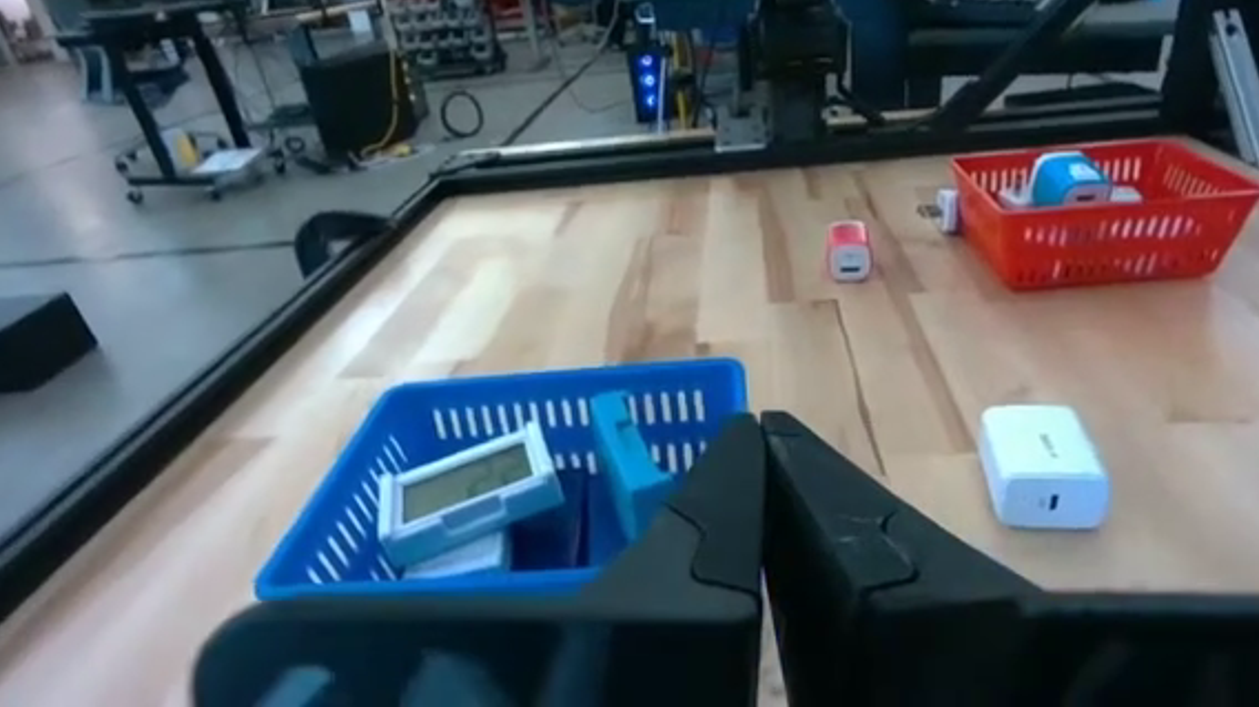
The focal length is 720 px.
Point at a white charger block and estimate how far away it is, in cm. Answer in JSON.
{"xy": [1049, 484], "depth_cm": 26.5}
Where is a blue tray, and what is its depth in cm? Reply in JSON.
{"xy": [433, 417], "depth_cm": 30.6}
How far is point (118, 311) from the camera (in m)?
2.583
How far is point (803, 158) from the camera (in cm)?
69.2
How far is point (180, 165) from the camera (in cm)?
371.5
